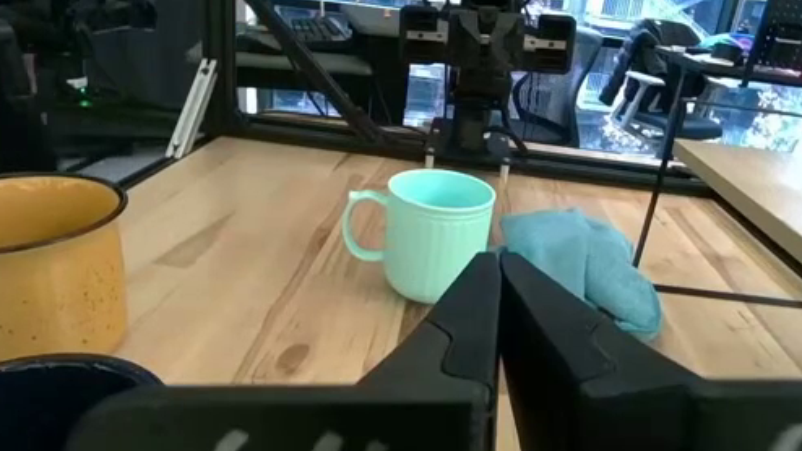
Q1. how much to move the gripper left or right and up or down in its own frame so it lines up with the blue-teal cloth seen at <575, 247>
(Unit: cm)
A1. Right 9.1 cm, down 15.2 cm

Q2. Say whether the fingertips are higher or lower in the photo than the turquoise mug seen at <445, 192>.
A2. Lower

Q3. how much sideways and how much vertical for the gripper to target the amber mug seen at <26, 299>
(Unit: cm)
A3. Left 23.3 cm, down 9.5 cm

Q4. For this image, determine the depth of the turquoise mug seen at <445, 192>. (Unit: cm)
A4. 45.5 cm

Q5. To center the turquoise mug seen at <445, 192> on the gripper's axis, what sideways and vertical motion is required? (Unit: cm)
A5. Left 1.9 cm, down 11.0 cm

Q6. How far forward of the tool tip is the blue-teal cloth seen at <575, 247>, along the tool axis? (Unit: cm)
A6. 30.8 cm

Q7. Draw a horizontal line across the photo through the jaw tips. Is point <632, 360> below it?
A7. Yes

